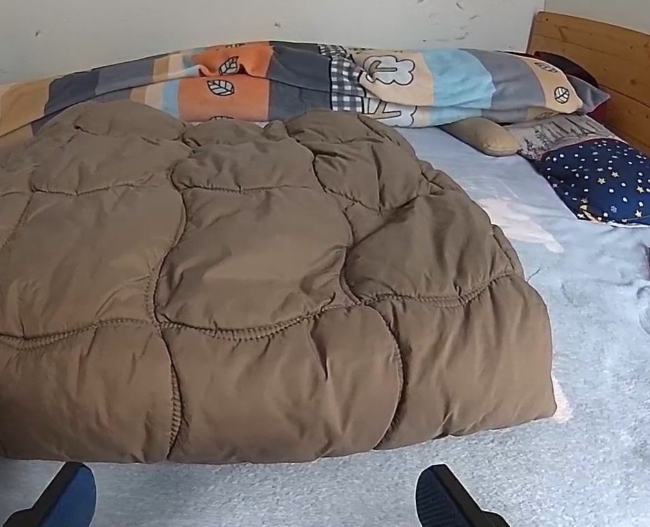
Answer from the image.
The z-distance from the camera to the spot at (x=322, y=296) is 0.195 meters.
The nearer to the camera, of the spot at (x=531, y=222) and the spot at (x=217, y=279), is the spot at (x=217, y=279).
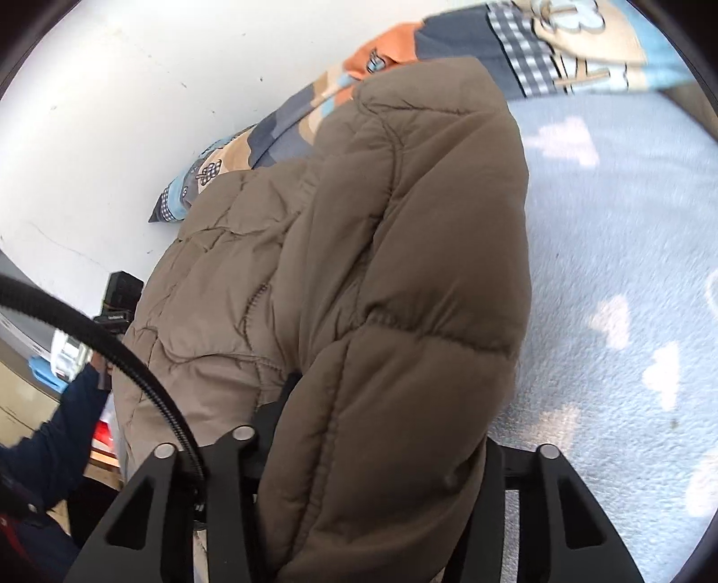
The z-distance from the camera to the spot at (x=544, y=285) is 0.136 meters.
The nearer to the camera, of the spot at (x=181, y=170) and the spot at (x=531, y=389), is the spot at (x=531, y=389).
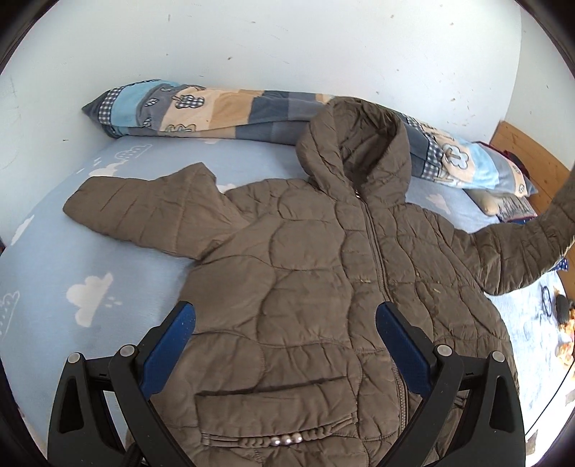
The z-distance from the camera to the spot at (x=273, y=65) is 0.781 meters.
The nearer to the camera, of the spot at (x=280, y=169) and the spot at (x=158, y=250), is the spot at (x=158, y=250).
